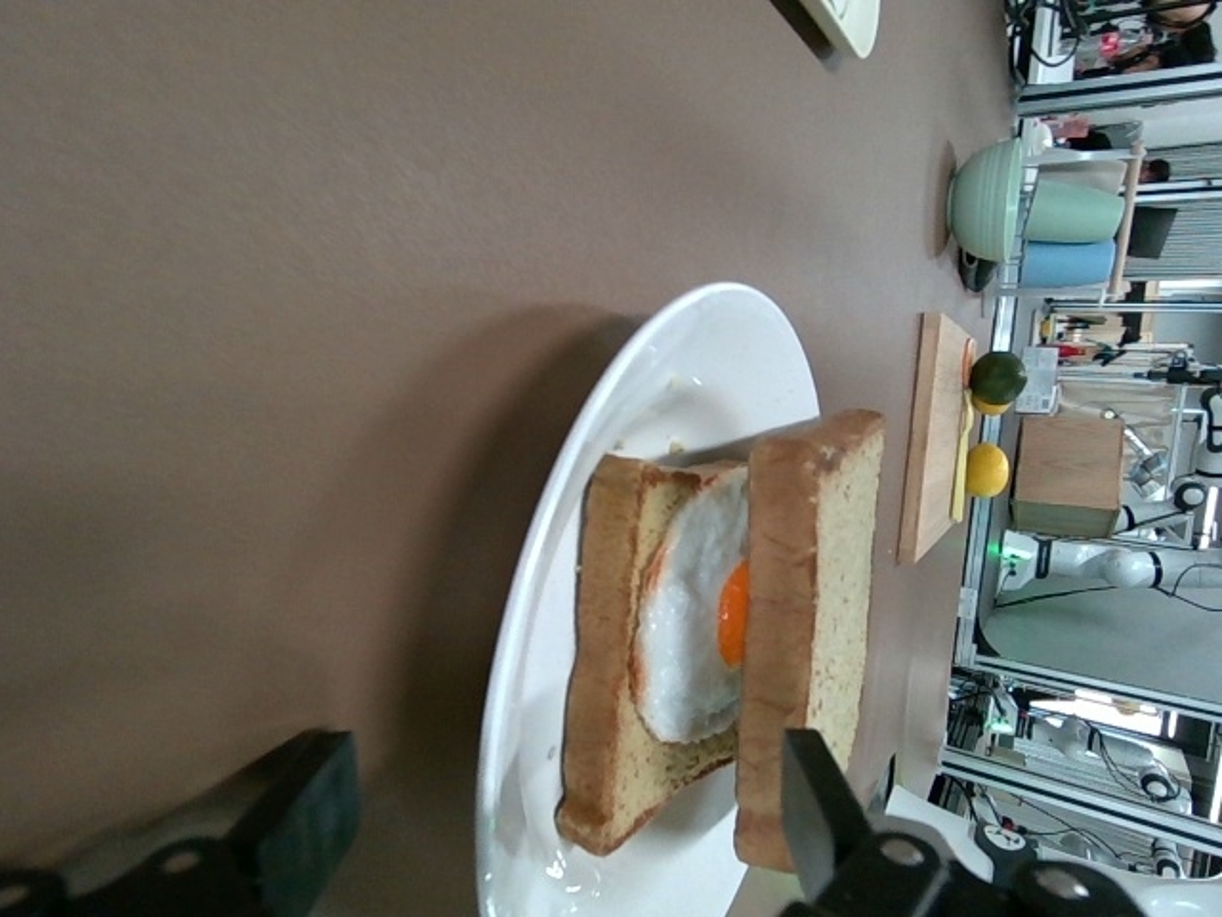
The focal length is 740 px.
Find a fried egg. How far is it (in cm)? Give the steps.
Pixel: (694, 602)
Edges: (682, 742), (700, 491)
Span in pixels = √((700 − 682)² + (742 − 491)²) = 252 px
Actual span ≈ 7.8 cm
Distance = focal length × actual span ÷ span in pixels = 740 × 7.8 ÷ 252 = 22.9 cm
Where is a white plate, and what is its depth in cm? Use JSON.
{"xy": [842, 33], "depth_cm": 33.3}
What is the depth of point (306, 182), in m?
0.128
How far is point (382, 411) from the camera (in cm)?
14.8
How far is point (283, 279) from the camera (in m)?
0.126
